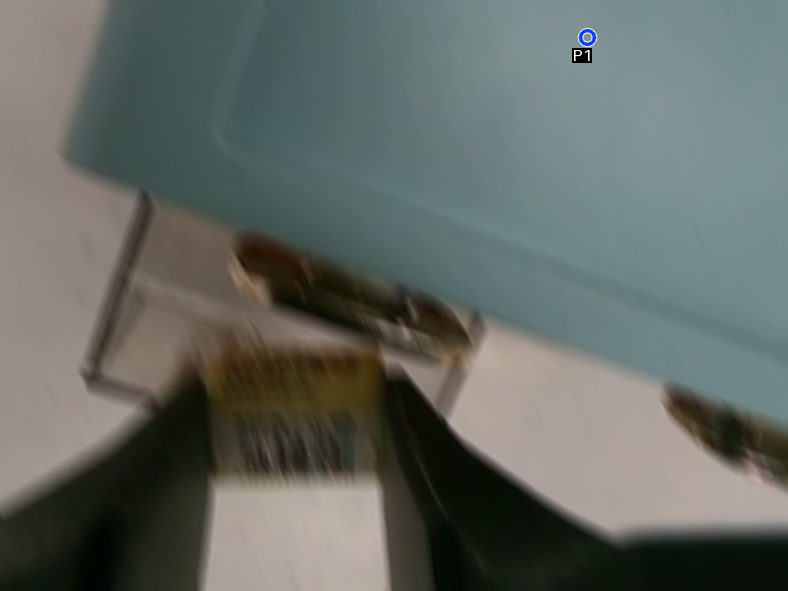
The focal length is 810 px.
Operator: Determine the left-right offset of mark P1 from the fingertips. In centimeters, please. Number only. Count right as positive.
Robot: 3.3
